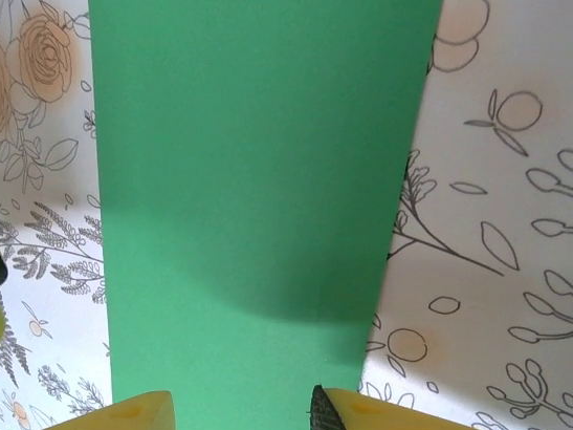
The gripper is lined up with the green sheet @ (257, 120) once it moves 0.3 cm right and 5.8 cm up.
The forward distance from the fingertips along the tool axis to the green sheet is 3.6 cm.
